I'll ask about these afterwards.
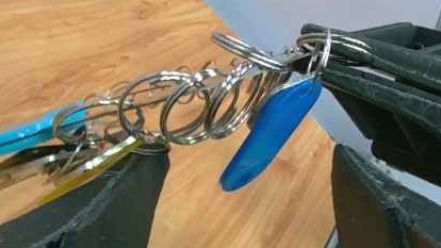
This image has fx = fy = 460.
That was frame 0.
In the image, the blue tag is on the right.
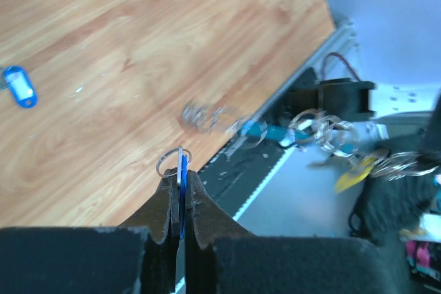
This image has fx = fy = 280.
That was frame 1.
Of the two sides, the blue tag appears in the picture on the left.
